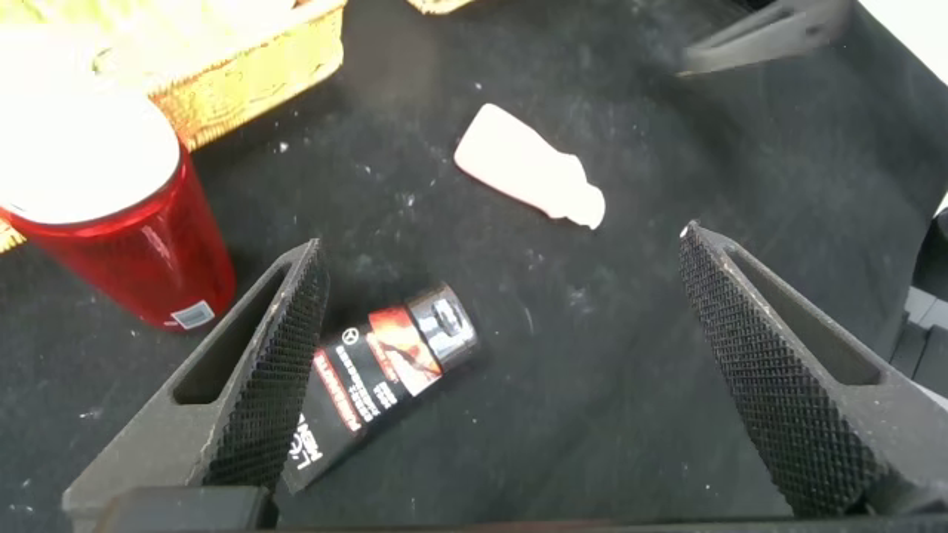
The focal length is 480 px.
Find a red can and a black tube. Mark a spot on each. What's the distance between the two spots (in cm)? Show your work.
Red can: at (120, 219), depth ≈ 14.4 cm
Black tube: at (379, 361), depth ≈ 25.6 cm
Difference in the image plane ≈ 8.8 cm
Depth difference = 25.6 − 14.4 = 11.2 cm
Straight-line distance = √(difference in the image plane² + depth difference²) = √(8.8² + 11.2²) = 14.2 cm
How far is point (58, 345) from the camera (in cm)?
24.7
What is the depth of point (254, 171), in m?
0.309
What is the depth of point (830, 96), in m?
0.513
